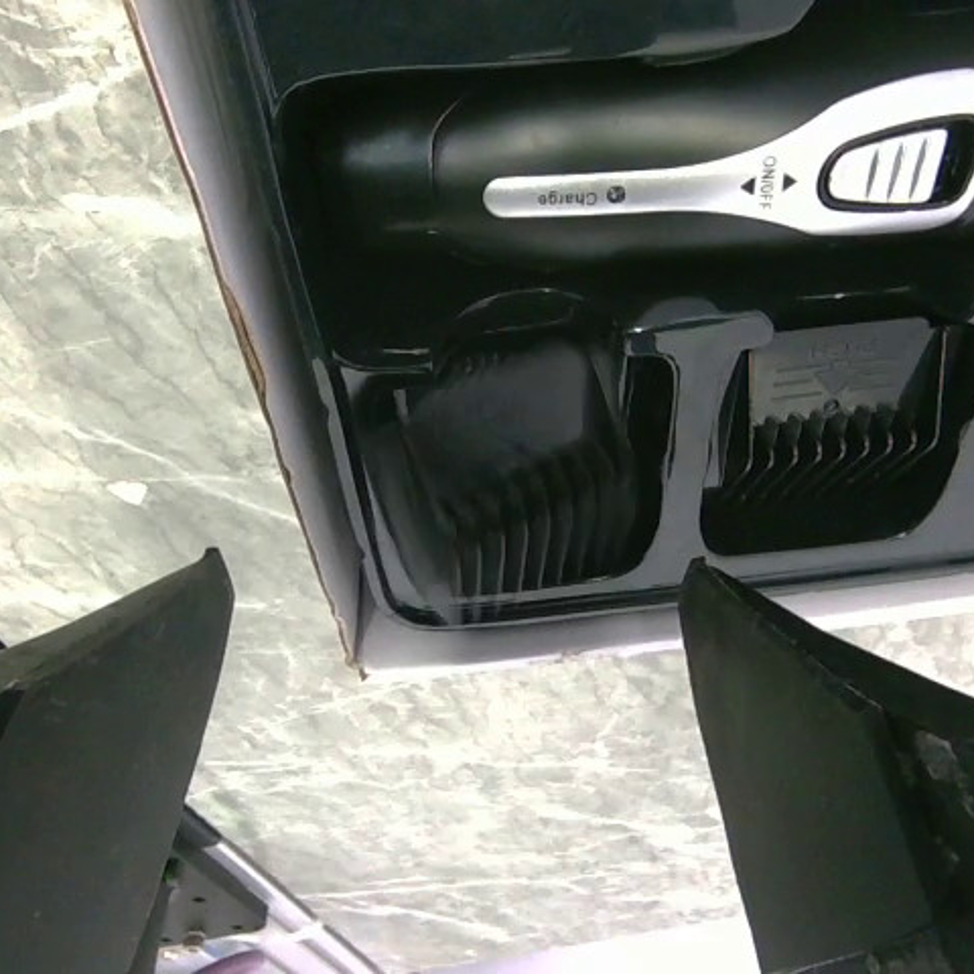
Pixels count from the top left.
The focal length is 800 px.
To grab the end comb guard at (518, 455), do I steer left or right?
right
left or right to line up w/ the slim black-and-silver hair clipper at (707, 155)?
right
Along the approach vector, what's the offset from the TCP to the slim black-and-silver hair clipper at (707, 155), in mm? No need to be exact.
31 millimeters
